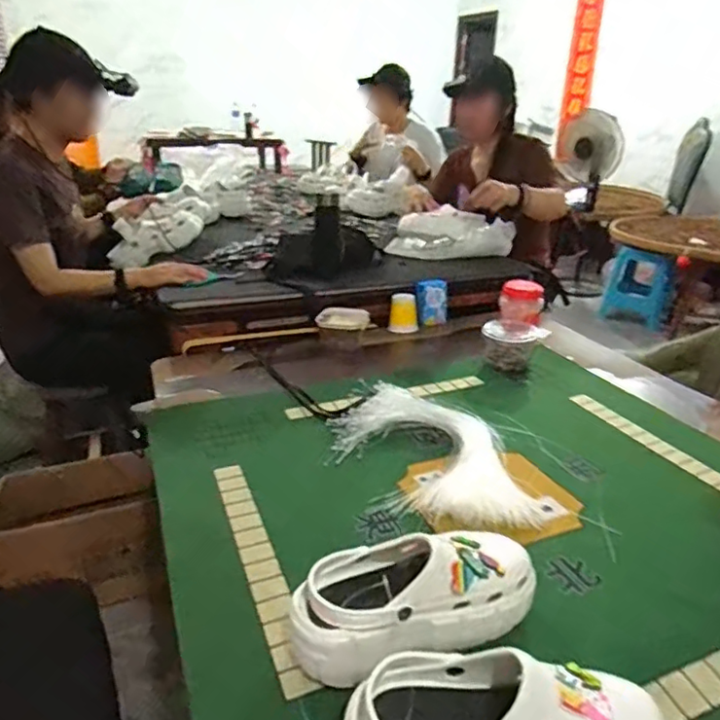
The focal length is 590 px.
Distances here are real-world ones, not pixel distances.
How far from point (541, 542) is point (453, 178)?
1.398 metres

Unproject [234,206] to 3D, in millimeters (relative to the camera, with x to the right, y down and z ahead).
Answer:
(-394, -479, 1838)

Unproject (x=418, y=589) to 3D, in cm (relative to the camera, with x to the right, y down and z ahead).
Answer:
(5.4, 20.9, 53.7)

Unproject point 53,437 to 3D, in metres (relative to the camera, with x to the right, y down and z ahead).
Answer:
(-0.932, 0.235, 1.786)

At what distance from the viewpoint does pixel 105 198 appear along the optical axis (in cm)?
208.4

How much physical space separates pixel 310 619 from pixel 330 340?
78.1 cm

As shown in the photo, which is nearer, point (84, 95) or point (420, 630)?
point (420, 630)

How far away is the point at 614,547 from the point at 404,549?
27.4cm

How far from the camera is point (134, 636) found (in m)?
1.358

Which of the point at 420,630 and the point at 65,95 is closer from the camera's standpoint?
the point at 420,630

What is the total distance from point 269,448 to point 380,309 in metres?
0.508

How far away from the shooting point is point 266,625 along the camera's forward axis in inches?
23.98

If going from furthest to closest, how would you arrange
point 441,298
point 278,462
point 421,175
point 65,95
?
point 421,175, point 441,298, point 65,95, point 278,462

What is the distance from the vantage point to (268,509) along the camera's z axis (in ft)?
2.986

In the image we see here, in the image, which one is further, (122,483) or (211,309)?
(122,483)

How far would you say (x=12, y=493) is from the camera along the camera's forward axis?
1419 millimetres

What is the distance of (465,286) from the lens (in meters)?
1.396

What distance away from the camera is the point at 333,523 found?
85.7 centimetres

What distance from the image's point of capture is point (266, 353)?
1250 millimetres

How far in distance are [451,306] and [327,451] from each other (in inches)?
23.61

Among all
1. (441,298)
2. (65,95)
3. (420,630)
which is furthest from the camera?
(441,298)

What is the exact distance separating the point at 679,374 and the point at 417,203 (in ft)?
2.607

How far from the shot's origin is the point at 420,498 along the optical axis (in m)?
0.779
